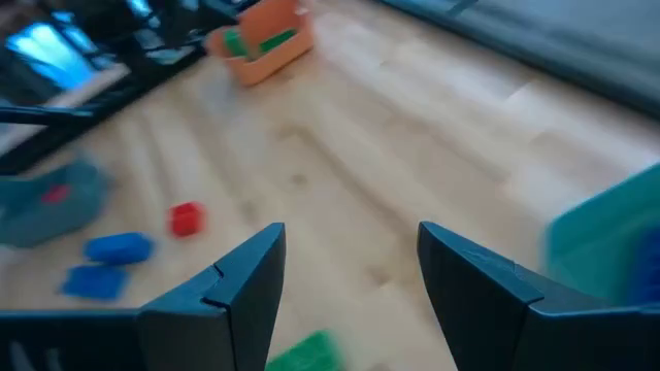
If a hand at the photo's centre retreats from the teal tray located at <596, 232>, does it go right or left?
left
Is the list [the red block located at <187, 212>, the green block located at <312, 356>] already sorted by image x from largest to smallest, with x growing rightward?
no
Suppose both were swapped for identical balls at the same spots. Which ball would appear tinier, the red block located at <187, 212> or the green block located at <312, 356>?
the red block
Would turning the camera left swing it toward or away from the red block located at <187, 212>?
toward
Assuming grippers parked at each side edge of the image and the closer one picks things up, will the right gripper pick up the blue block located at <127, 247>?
no
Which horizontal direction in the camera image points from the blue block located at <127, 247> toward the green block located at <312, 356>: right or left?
right
